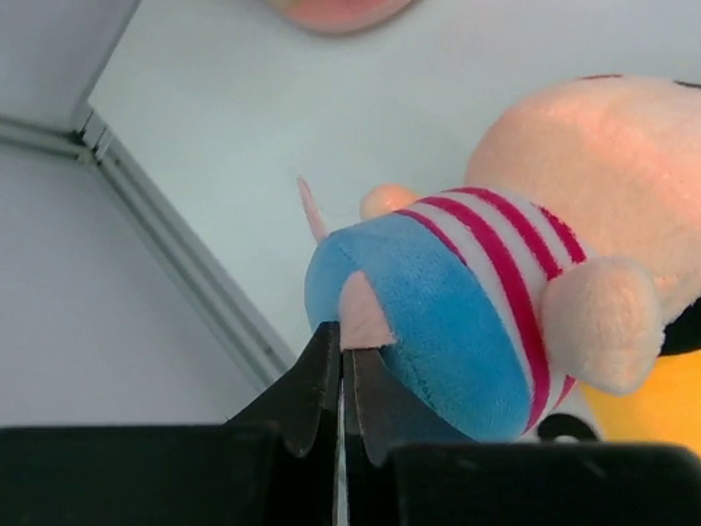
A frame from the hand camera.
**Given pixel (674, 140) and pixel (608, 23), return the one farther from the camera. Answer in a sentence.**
The farther one is pixel (608, 23).

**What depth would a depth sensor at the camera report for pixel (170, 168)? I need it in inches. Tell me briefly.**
About 18.7 inches from the camera.

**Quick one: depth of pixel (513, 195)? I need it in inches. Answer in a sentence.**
The camera is 6.0 inches from pixel (513, 195).

